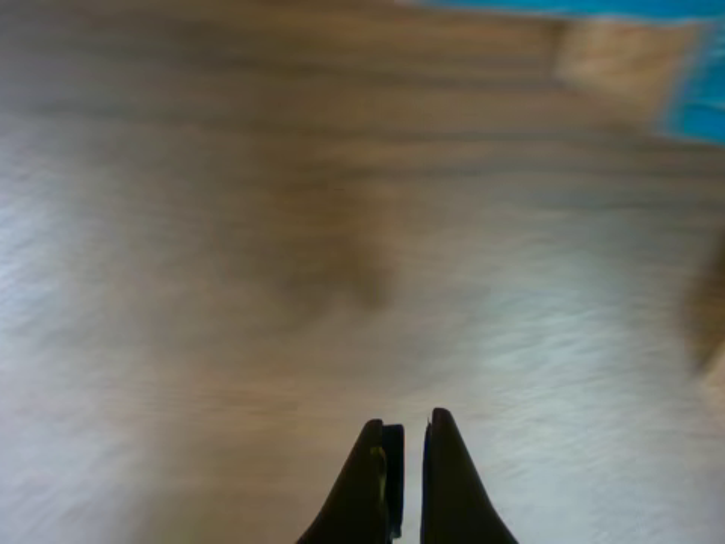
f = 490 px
[request] At what distance from the camera does the point at (210, 89) appear?
A. 6 centimeters
B. 18 centimeters
C. 12 centimeters
D. 8 centimeters
[reply] D
[request] The point at (530, 165) is how far from the point at (55, 132)?
A. 8 centimeters
B. 25 centimeters
C. 17 centimeters
D. 12 centimeters
[reply] A
[request] Along the viewing direction, how far away is the point at (677, 432)?
A. 26 centimeters
B. 91 centimeters
C. 48 centimeters
D. 14 centimeters
[reply] D
[request] If you stretched a string from the point at (256, 94) straight to the point at (144, 257), how long would it be?
A. 4 centimeters
B. 3 centimeters
[reply] A
[request] Guess how far the point at (530, 165) is from the lens.
A. 5 centimeters
B. 9 centimeters
[reply] B
[request] The point at (692, 396) — depth?
A. 6 centimeters
B. 3 centimeters
C. 2 centimeters
D. 13 centimeters
[reply] D
